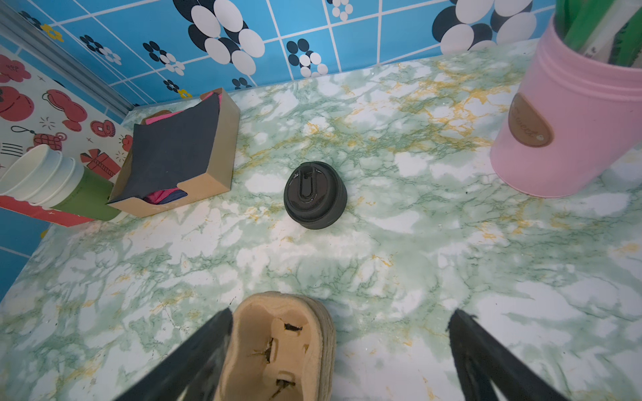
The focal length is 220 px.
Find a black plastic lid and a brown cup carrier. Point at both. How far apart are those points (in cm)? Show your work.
Black plastic lid: at (315, 195), depth ≈ 30.3 cm
Brown cup carrier: at (279, 360), depth ≈ 23.1 cm
Difference in the image plane ≈ 16.2 cm
Depth difference = 30.3 - 23.1 = 7.2 cm
Straight-line distance = sqrt(difference in the image plane^2 + depth difference^2) = sqrt(16.2^2 + 7.2^2) = 17.7 cm
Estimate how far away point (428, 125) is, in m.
0.355
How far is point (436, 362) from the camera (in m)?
0.224
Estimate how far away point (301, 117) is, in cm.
43.7
